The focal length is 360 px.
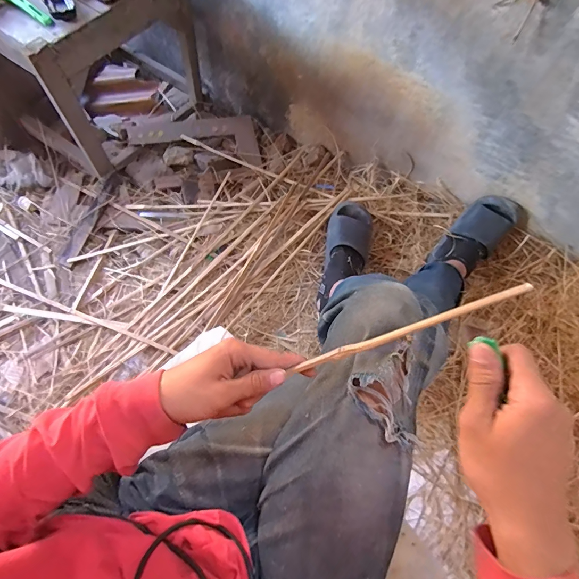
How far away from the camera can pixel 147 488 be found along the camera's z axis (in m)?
0.443

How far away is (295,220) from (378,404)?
731mm

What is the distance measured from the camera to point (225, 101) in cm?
123.8

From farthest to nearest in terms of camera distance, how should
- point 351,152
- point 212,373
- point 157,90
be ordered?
1. point 157,90
2. point 351,152
3. point 212,373

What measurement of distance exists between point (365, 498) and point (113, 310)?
0.782m

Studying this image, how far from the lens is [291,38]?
890 millimetres

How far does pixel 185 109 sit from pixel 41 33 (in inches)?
18.26

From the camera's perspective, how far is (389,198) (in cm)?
104.6

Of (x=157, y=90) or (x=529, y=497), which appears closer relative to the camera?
(x=529, y=497)

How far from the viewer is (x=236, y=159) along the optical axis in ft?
3.660

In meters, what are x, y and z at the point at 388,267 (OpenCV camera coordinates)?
(0.270, -0.060, 0.979)

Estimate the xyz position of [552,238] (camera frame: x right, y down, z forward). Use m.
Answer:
(0.693, -0.134, 0.946)

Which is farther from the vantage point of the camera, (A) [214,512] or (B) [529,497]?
(A) [214,512]

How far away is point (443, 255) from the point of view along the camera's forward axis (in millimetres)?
928

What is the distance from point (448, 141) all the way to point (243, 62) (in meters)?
0.622

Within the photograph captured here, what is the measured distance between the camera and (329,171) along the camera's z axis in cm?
111.4

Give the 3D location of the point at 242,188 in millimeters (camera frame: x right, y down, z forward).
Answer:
(-142, -306, 1082)

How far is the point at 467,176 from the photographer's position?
94.0 centimetres

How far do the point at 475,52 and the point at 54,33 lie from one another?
0.842 meters

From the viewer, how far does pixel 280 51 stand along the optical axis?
0.940m

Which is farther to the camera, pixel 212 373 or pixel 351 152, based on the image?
pixel 351 152

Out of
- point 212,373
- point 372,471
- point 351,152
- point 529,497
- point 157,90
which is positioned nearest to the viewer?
point 529,497

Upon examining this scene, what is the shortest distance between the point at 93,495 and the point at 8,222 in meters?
0.917
